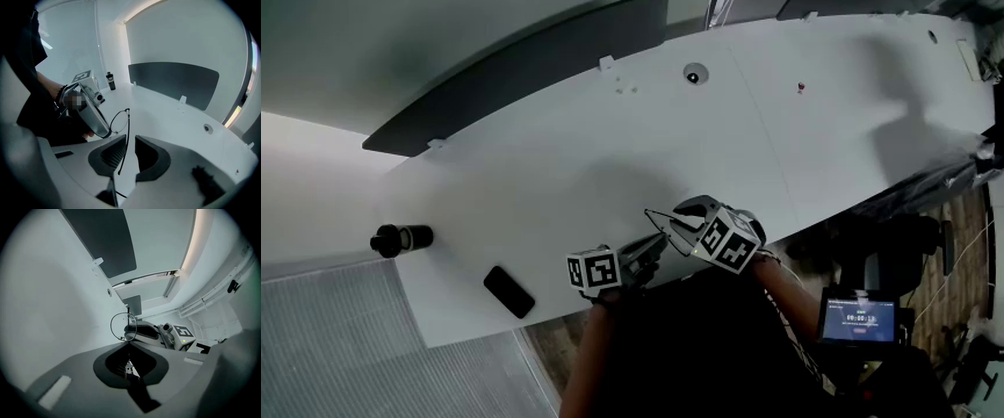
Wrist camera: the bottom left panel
Seen from the camera, the surface at [176, 315] lies further off than the surface at [179, 330] by about 173.5cm.
The surface at [163, 286] appears at a camera distance of 89.8cm.
The surface at [156, 321] and the surface at [163, 286] sit about 131.3cm from each other.
From where the picture was taken, the surface at [79, 344] is about 13.0cm away.
Subtracting the depth of the surface at [81, 280] from that of the surface at [106, 329] gives 11.1cm.
The surface at [156, 321] sits 193.9cm from the camera.
